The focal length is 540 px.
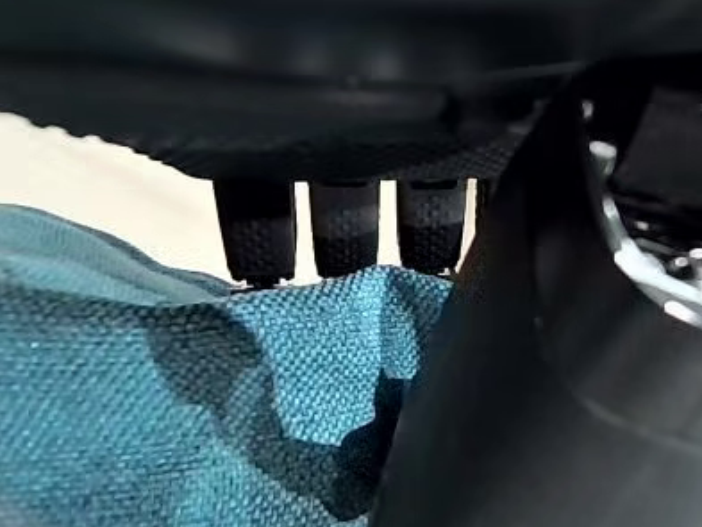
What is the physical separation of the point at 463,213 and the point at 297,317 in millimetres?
46

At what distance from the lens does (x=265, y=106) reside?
0.068 m

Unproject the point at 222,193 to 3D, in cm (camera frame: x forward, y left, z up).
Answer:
(10.4, 2.4, 1.3)

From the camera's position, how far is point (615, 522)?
7.4 cm

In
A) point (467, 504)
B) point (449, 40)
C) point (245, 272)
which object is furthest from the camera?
point (245, 272)

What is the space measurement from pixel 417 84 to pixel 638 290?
0.118 feet

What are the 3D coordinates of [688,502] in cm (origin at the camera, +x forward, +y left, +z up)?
(7.1, -4.5, -3.2)

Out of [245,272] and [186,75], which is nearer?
[186,75]

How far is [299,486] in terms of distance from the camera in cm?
9.4

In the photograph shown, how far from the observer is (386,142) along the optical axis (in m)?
0.083

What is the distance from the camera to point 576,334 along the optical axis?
0.220ft

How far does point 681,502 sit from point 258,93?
7.7cm

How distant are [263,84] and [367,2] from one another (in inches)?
0.64

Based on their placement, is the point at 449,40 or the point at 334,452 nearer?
the point at 449,40

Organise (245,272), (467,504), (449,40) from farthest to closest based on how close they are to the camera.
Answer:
(245,272), (467,504), (449,40)

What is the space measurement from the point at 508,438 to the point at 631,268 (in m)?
0.032

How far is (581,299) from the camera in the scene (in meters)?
0.065

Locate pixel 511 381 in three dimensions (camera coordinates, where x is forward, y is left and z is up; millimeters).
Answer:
(77, -23, -17)

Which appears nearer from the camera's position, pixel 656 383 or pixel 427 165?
pixel 656 383

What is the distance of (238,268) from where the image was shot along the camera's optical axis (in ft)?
0.376

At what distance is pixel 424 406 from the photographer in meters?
0.094

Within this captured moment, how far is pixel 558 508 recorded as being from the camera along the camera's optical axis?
7.7 cm
